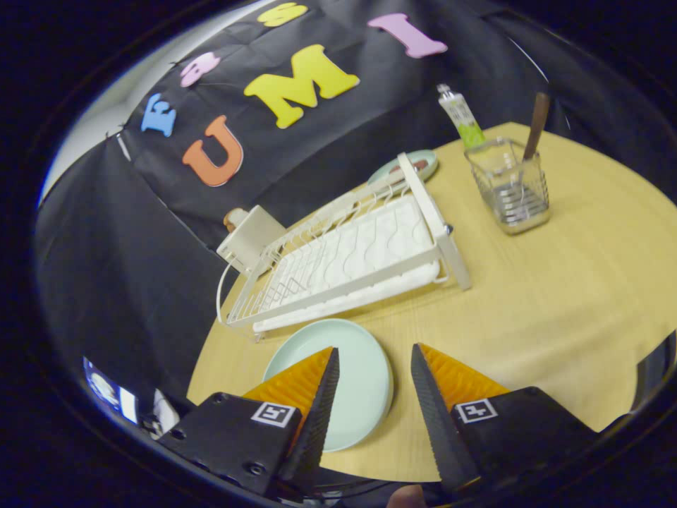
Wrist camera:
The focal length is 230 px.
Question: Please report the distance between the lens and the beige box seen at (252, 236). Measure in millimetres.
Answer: 626 millimetres

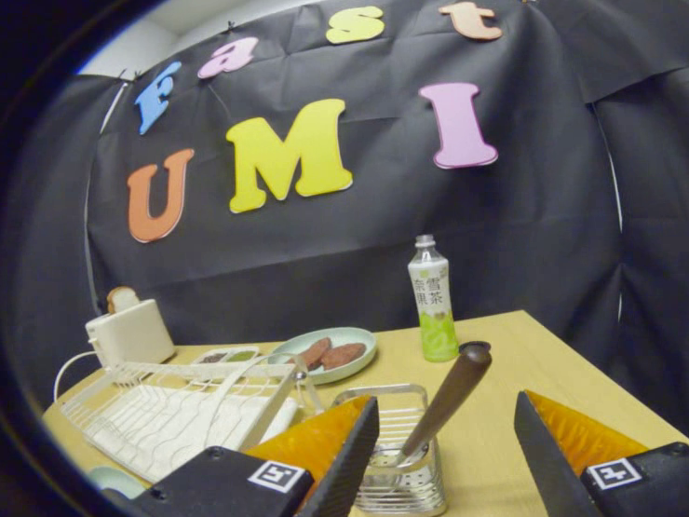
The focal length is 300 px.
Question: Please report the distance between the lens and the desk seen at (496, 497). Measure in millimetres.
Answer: 128 millimetres

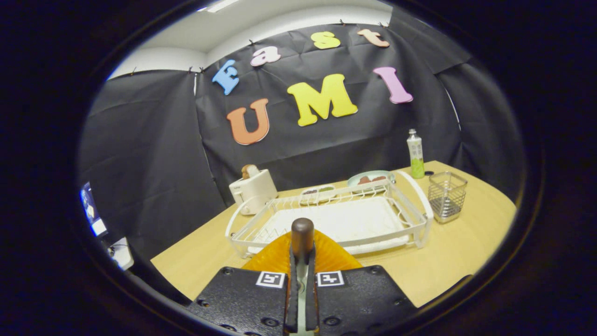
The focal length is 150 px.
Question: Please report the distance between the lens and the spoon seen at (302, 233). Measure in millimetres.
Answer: 93 millimetres

